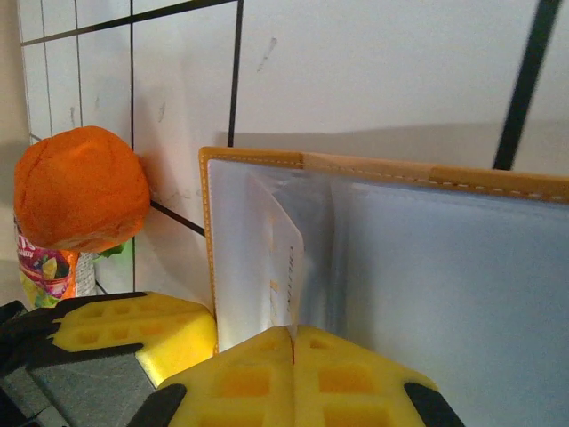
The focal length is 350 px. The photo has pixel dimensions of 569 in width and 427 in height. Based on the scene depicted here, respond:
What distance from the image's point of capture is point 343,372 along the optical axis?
0.232ft

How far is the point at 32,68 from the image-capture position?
0.374 metres

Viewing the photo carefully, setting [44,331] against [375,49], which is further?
[44,331]

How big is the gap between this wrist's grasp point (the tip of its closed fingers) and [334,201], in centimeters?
4.2

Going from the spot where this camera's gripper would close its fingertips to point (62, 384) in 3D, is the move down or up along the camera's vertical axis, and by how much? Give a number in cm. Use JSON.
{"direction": "down", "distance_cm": 2.4}

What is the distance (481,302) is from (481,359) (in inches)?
0.53

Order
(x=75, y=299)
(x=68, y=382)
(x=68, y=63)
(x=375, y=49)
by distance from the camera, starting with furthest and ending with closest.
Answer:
1. (x=68, y=63)
2. (x=75, y=299)
3. (x=68, y=382)
4. (x=375, y=49)

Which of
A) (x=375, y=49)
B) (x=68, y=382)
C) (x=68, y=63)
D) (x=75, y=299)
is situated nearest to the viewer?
(x=375, y=49)

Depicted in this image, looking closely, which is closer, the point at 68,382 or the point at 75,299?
the point at 68,382

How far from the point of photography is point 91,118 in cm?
26.3

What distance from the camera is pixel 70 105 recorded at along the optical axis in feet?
0.974

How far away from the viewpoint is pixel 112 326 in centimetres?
14.5

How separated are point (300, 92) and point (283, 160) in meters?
0.023

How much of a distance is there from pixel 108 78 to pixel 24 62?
0.264m

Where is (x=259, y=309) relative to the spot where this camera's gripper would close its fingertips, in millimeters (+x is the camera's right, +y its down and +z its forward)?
(-11, 0, 38)

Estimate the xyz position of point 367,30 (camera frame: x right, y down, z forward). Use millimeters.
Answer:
(23, -51, 96)

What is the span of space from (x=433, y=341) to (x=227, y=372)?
5.0 cm

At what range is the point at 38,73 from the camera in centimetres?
35.8

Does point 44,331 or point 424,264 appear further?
point 44,331

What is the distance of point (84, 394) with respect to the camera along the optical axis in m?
0.125

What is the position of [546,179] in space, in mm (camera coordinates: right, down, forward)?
(53, -8, 70)

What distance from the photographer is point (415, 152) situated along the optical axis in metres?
0.091

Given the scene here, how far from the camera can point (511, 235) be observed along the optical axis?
71mm

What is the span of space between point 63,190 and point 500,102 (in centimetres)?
16.7

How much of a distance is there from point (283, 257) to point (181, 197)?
0.092 metres

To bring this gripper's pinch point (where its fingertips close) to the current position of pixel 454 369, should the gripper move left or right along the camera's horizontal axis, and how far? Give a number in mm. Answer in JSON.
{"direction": "right", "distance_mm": 39}

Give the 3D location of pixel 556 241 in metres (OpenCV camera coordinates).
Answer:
(0.052, 0.005, 0.066)
